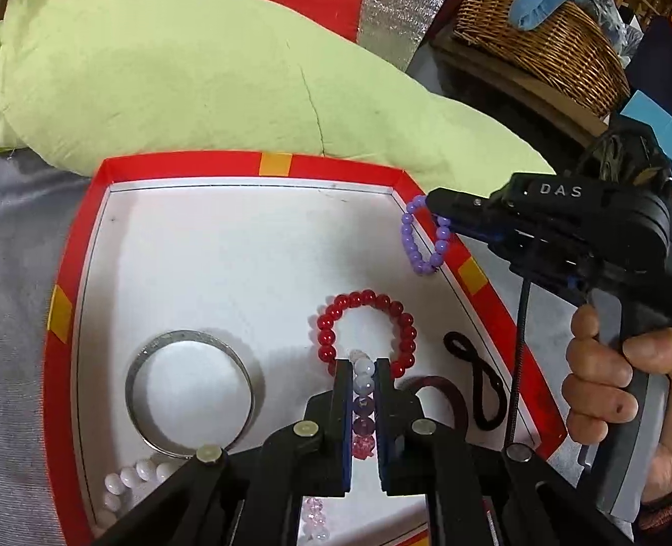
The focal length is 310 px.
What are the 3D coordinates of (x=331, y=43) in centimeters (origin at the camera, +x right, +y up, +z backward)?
(-0.8, 19.9, -21.4)

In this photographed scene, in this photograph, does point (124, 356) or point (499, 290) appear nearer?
point (124, 356)

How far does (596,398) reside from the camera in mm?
97

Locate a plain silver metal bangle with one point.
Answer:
[188,397]

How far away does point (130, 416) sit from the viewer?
4.14 inches

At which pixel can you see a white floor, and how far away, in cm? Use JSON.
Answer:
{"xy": [181, 266], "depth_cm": 17.0}

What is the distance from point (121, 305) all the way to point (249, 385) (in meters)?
0.09

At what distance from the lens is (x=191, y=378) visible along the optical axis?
0.429ft

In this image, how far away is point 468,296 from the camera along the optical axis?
0.721 ft

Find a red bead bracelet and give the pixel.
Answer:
[366, 330]

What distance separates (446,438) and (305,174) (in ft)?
0.75

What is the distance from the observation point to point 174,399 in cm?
12.1

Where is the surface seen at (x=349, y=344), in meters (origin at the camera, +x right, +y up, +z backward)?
(0.007, -0.039, -0.168)

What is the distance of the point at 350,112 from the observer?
233mm

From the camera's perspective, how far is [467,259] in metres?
0.22

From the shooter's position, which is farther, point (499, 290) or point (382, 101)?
point (499, 290)

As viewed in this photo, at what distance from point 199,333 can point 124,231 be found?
0.10 metres

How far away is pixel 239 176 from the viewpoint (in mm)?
230

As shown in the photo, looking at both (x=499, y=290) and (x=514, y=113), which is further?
(x=514, y=113)

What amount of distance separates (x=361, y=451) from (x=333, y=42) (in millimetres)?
296

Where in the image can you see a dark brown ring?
(452,397)
